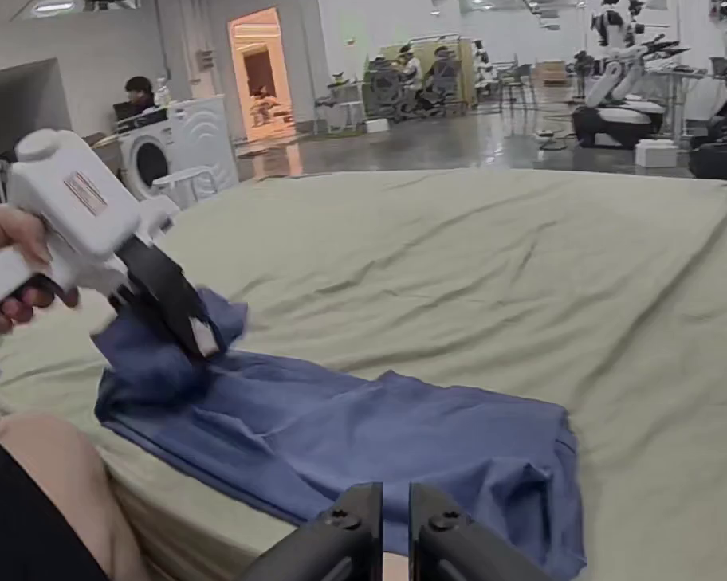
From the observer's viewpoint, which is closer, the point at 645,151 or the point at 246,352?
the point at 246,352

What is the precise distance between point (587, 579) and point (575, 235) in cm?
57.6

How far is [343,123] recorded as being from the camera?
22.365 ft

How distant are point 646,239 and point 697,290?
181mm

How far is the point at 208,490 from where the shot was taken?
32.0 centimetres

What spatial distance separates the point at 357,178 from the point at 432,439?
105.5cm

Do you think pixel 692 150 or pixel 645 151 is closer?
pixel 692 150

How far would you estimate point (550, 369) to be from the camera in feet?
1.279

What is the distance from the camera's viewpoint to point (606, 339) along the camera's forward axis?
1.352 feet

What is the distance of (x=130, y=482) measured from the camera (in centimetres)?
33.3

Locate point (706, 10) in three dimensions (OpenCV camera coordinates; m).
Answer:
(4.138, -3.525, 3.803)

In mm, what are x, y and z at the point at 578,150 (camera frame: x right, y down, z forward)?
(1904, -1274, 3644)

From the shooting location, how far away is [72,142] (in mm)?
325

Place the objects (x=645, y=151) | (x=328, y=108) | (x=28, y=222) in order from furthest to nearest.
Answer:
(x=328, y=108) → (x=645, y=151) → (x=28, y=222)

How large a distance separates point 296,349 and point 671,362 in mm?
385

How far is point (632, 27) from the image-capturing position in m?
3.178

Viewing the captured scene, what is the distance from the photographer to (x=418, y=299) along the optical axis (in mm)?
554

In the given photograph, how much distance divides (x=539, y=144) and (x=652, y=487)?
4375 millimetres

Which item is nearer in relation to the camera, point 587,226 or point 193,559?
point 193,559

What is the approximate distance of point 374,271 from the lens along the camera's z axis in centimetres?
64.9

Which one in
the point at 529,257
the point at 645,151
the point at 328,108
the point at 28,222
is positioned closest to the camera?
the point at 28,222

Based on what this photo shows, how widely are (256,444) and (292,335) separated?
191mm

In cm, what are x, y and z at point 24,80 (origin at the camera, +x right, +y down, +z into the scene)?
(-556.2, -342.0, 556.6)
